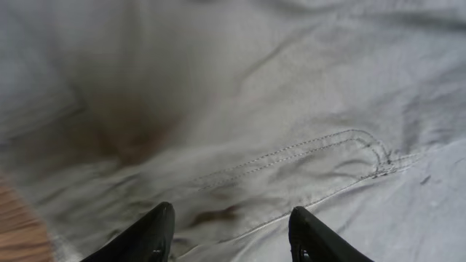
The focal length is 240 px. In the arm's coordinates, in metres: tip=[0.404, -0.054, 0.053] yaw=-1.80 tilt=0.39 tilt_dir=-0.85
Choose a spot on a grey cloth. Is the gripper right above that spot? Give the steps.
Grey cloth: pixel (306, 89)
Spot straight below the gripper: (210, 169)
Error right in the image ~ 0.067 m
Error up in the image ~ 0.054 m
Image right, in the arm's axes = (cos(yaw), sin(yaw)) = (cos(-1.80), sin(-1.80)) = (-0.227, -0.974)
Image up, in the arm's axes = (-sin(yaw), cos(yaw)) = (0.974, -0.227)
Move = error right * image right + error up * image up = 0.067 * (-0.227, -0.974) + 0.054 * (0.974, -0.227) = (0.037, -0.078) m
New position = tip + move = (0.404, -0.054) + (0.037, -0.078) = (0.441, -0.132) m
Distance to move = sqrt(0.037**2 + (-0.078)**2) = 0.086 m
Lined up (within 0.02 m)? 0.086 >= 0.02, so no
